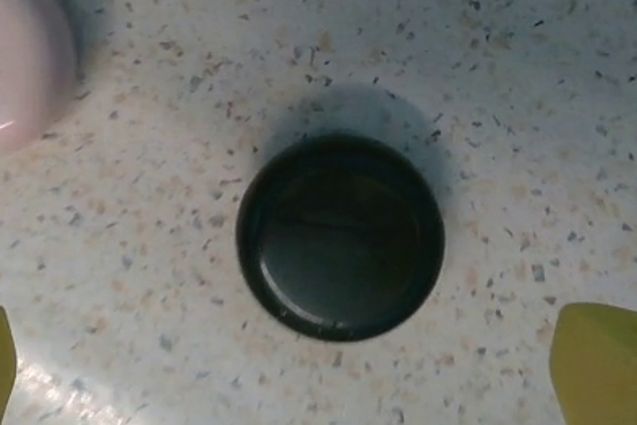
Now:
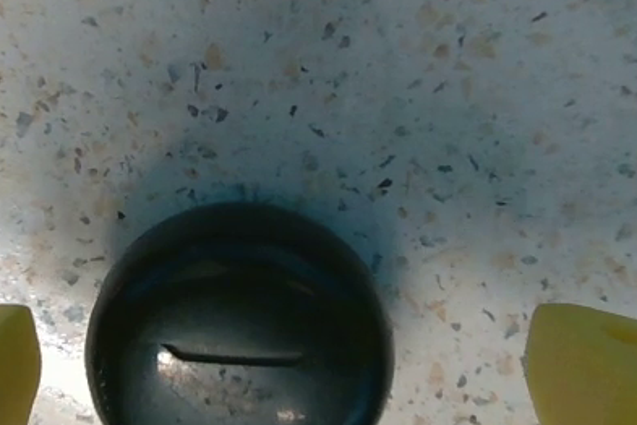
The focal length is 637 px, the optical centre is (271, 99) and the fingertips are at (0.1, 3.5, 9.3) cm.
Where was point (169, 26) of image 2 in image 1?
[296, 22]
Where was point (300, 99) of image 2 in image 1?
[380, 73]
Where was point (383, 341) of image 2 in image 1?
[438, 226]
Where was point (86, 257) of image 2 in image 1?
[229, 179]
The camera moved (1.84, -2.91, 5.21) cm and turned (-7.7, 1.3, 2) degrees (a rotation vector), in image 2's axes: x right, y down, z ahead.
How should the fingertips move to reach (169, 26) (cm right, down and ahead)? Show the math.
In image 1: (296, 22)
Lens distortion: small
Without the rotation = (296, 22) rotated by (7.7, -1.3, -2) degrees = (278, -67)
Shift in x = 278 - 169 = 109 px
Pixels from centre = 278 - 271 = 7 px
Depth = (focal length × move right - pixels from centre × move ahead) / shift = (637 × 1.84 - 7 × 5.21) / 109 = (1172.08 - 36.47) / 109 = 1135.61 / 109 = 10.4 cm
Right of the camera = (x - centre x) × depth / focal length = (169 - 271) × 10.4 / 637 = -1.7 cm
Down from the camera = (y - centre y) × depth / focal length = (26 - 99) × 10.4 / 637 = -1.2 cm
Offset = (right, down, depth) - fingertips = (-1.7, -1.2, 10.4) - (0.1, 3.5, 9.3) = (-1.8, -4.7, 1.1) cm
If I closed now, would that point be between the fingertips? no
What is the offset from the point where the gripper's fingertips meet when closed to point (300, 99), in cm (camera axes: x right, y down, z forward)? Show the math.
In image 1: (380, 73)
Lens distortion: small
Without the rotation = (380, 73) rotated by (7.7, -1.3, -2) degrees = (364, -17)
Shift in y = -17 - 99 = -116 px
Pixels from centre = -17 - 99 = -116 px
Depth = (focal length × move down - pixels from centre × move ahead) / shift = (637 × (-2.91) - (-116) × 5.21) / (-116) = (-1853.67 - (-604.36)) / (-116) = -1249.31 / (-116) = 10.8 cm
Right of the camera = (x - centre x) × depth / focal length = (300 - 271) × 10.8 / 637 = 0.5 cm
Down from the camera = (y - centre y) × depth / focal length = (99 - 99) × 10.8 / 637 = 0.0 cm
Offset = (right, down, depth) - fingertips = (0.5, 0.0, 10.8) - (0.1, 3.5, 9.3) = (0.4, -3.5, 1.5) cm
If I closed now, would that point be between the fingertips? no
